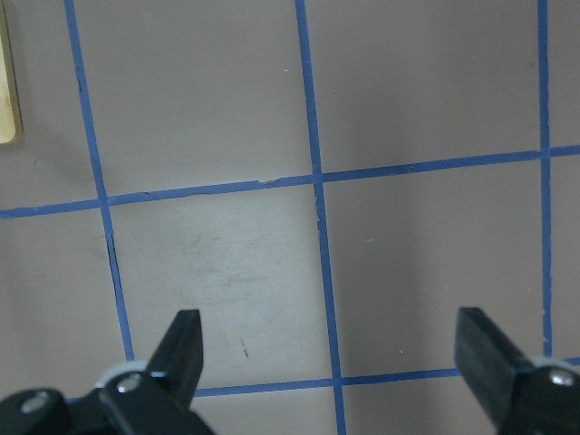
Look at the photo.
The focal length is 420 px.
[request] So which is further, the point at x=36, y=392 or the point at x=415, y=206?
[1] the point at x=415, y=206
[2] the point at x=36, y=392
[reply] 1
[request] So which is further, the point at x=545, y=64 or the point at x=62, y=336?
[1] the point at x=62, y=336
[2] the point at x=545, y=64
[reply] 1
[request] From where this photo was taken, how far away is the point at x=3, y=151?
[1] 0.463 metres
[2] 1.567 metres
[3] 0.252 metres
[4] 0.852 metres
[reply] 1
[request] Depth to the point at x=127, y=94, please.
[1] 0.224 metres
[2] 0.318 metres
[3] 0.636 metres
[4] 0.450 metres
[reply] 4
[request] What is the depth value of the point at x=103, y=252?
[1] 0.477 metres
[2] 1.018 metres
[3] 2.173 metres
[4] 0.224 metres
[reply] 1
